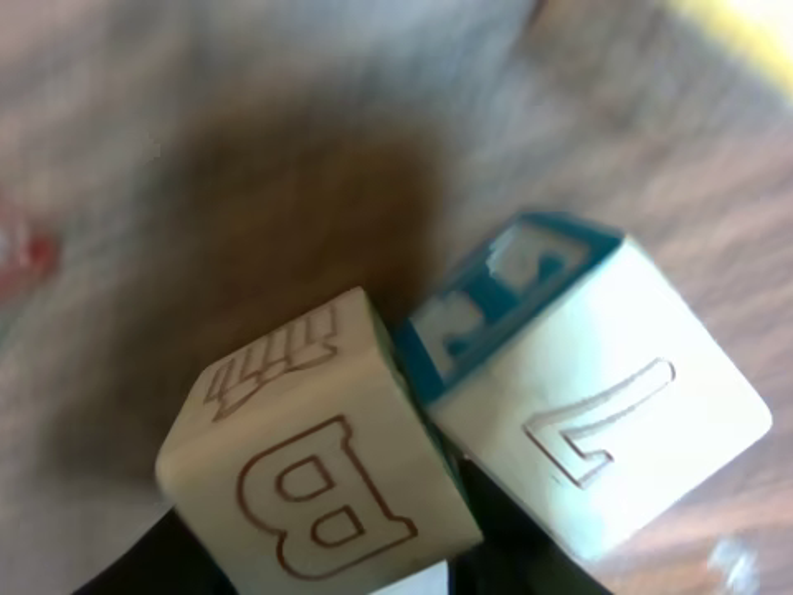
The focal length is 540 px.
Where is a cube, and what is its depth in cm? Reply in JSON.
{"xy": [306, 476], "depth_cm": 6.2}
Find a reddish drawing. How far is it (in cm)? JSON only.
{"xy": [559, 428], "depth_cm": 6.4}
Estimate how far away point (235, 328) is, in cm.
8.8
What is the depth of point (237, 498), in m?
0.063
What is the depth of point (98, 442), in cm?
9.4
